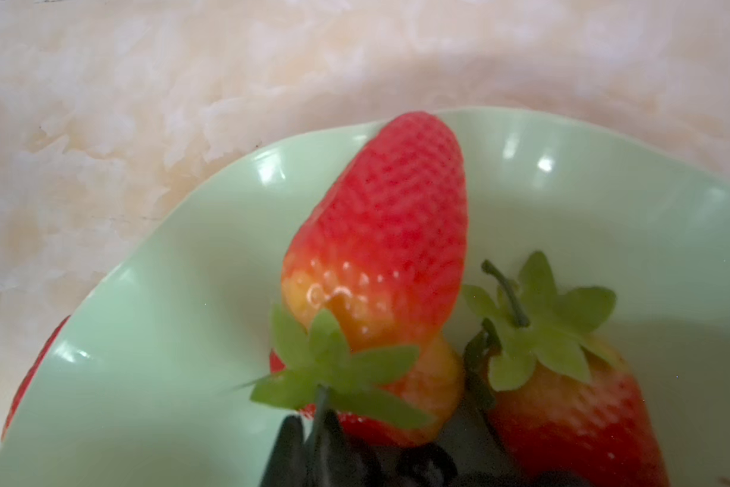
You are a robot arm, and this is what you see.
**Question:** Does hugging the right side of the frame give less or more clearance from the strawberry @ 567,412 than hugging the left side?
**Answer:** less

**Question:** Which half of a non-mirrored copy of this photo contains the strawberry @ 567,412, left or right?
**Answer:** right

